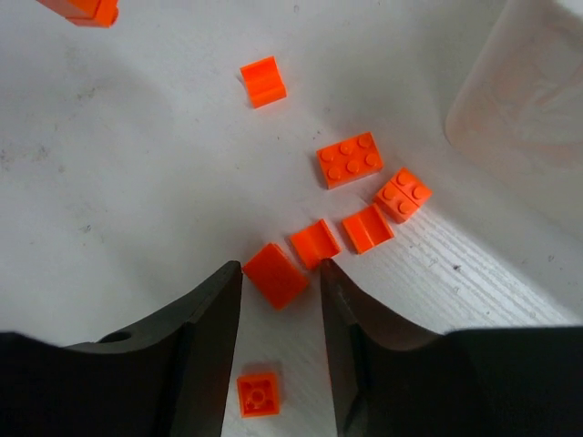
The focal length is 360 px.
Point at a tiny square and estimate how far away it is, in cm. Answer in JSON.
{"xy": [257, 394], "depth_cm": 14.7}
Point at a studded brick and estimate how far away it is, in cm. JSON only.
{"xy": [351, 159], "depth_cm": 14.6}
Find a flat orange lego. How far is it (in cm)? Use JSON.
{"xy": [275, 274], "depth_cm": 14.8}
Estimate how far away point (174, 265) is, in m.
0.16
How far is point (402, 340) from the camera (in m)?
0.07
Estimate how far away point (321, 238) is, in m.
0.15
